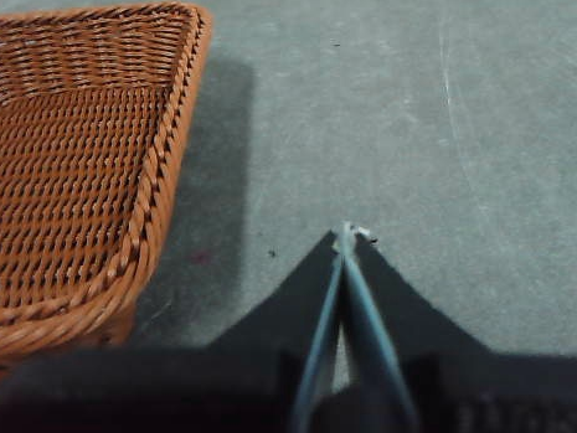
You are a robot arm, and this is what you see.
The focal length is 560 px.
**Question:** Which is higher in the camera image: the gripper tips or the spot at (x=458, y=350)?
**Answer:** the gripper tips

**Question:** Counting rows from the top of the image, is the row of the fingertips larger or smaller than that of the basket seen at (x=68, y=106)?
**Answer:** larger

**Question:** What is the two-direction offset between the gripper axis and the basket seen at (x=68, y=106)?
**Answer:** 19.6 cm to the left, 5.1 cm down

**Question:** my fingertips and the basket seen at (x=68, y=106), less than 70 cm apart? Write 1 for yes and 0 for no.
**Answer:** 1

